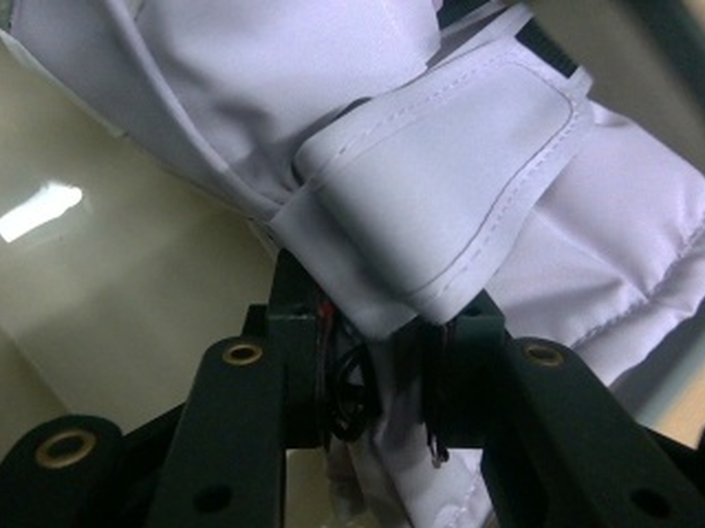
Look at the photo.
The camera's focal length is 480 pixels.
Query: depth from camera for the stitched strap near [448, 181]
Result: 7.4 centimeters
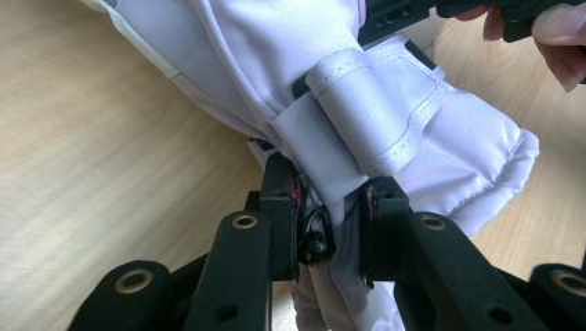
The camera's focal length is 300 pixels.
Query: depth from camera for the lilac cuff fabric near [387, 104]
Result: 7.8 centimeters
